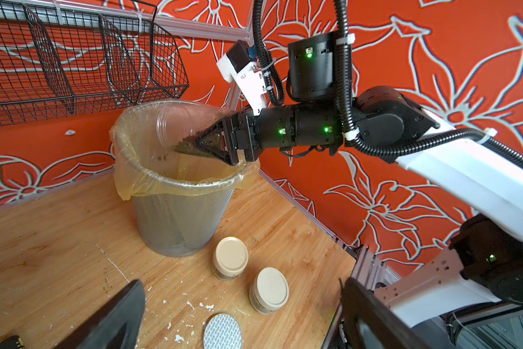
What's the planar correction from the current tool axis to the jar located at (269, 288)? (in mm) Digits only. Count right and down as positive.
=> [62, 327]
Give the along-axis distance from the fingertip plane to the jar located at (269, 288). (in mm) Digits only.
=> 232
